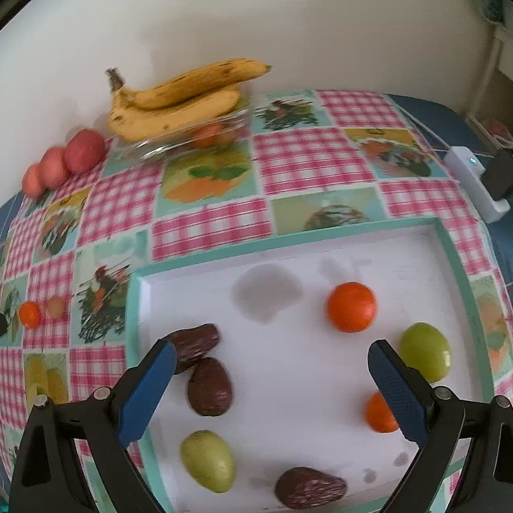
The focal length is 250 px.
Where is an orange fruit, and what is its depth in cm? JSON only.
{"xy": [352, 305], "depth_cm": 16.4}
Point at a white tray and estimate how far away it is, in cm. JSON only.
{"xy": [303, 384], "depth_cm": 17.2}
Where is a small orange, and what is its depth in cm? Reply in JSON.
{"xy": [381, 419], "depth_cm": 13.4}
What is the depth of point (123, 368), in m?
0.185
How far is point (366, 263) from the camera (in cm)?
20.5
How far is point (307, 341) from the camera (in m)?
0.185
